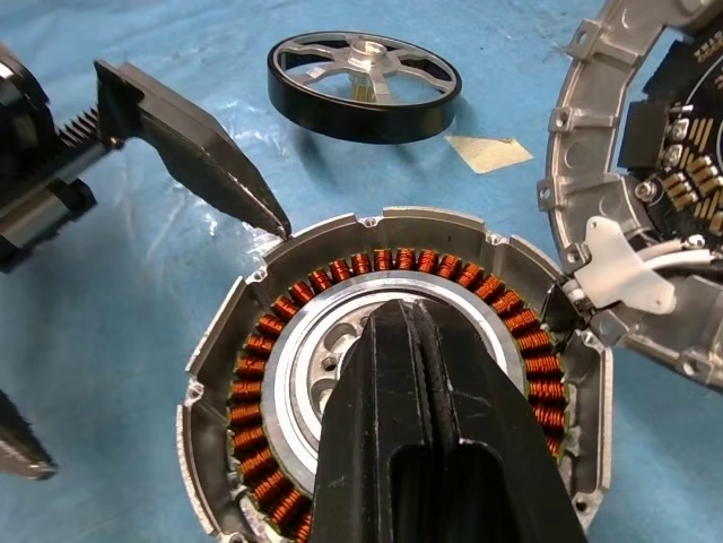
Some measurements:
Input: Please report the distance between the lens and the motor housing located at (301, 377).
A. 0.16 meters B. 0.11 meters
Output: B
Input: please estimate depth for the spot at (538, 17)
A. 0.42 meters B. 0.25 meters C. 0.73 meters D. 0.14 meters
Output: B
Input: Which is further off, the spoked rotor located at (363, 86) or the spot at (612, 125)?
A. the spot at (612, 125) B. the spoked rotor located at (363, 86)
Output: B
